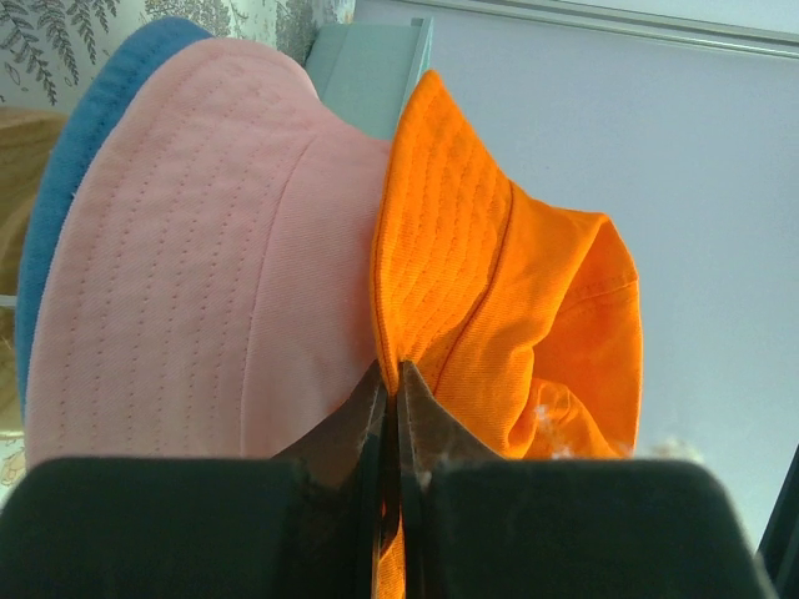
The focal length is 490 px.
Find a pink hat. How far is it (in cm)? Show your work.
Location: (204, 330)
Endpoints: (57, 247), (368, 268)
Span in the image = sqrt((368 - 57)^2 + (268 - 247)^2) = 312 px
Actual span: about 8.1 cm
Depth = focal length * actual span / span in the image = 490 * 8.1 / 312 = 12.7 cm
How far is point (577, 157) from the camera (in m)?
0.87
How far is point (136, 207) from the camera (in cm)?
13.1
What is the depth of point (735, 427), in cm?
92.2
